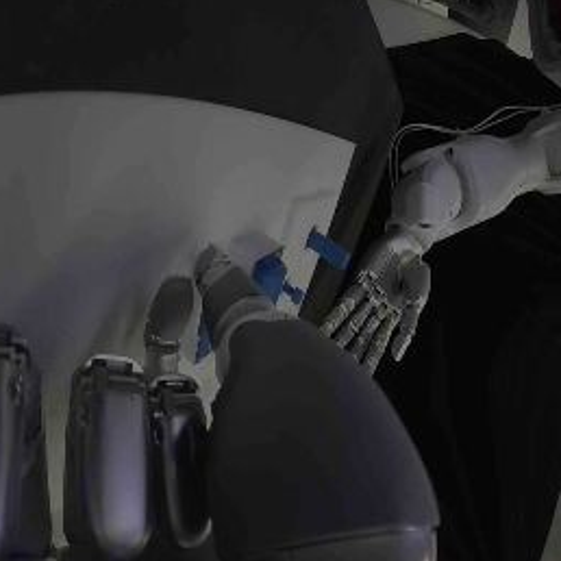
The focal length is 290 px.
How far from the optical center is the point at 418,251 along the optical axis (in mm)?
434

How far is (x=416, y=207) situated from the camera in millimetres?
415

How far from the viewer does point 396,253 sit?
0.436m

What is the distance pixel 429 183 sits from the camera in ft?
1.351
